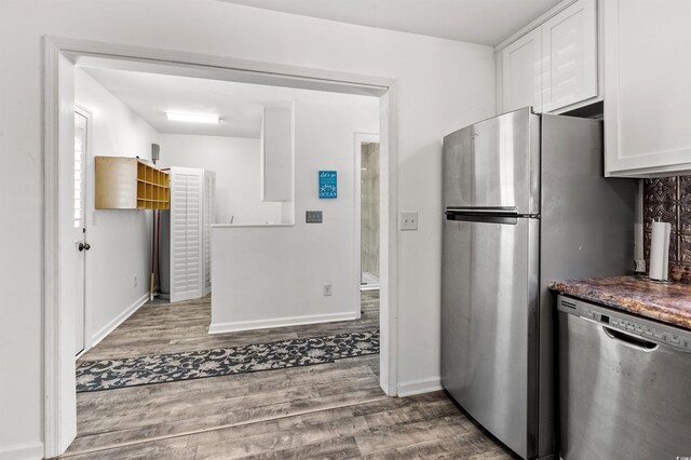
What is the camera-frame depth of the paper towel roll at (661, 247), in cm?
162.7
